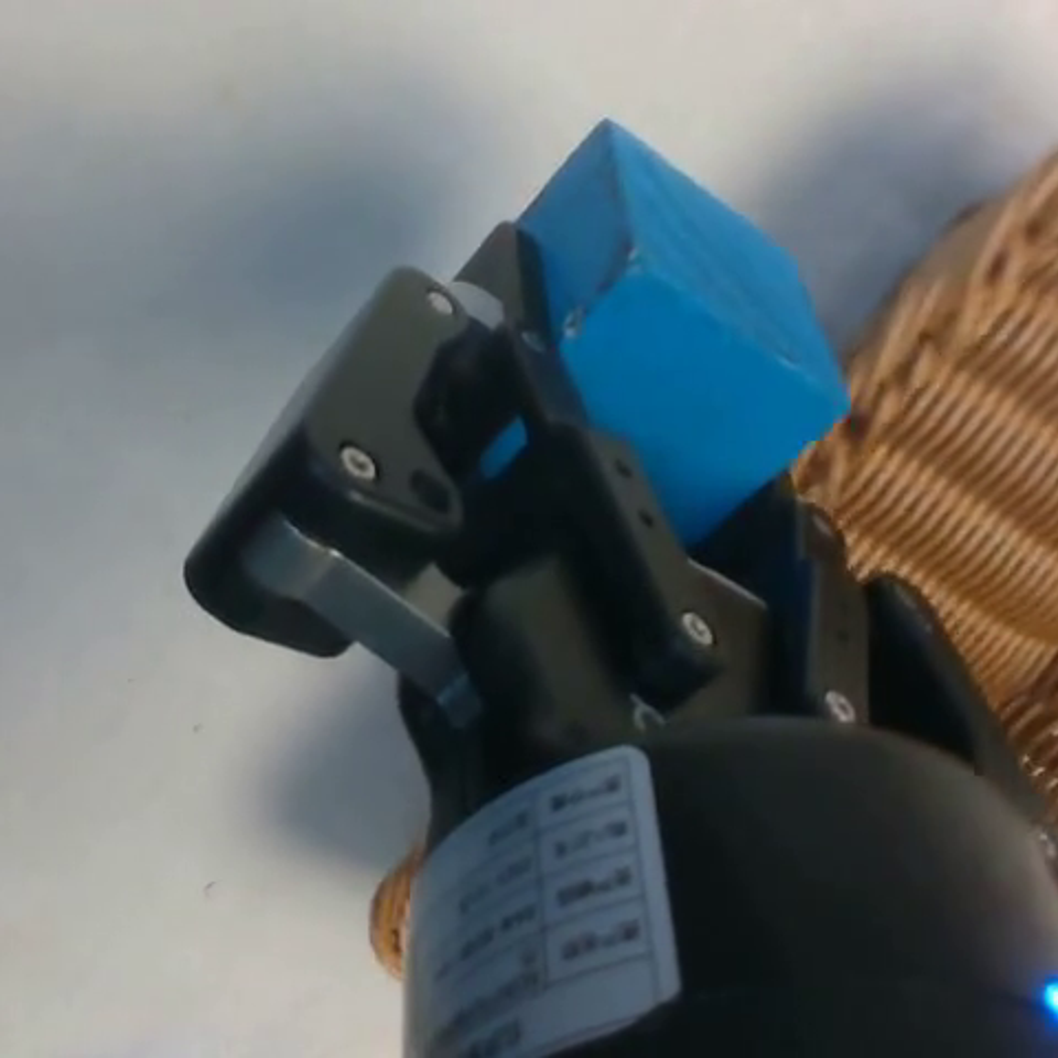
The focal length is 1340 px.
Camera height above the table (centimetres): 30.6
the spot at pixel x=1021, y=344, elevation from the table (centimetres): 1.7
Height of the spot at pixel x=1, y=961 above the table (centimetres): 0.0
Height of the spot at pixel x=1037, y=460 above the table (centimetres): 1.6
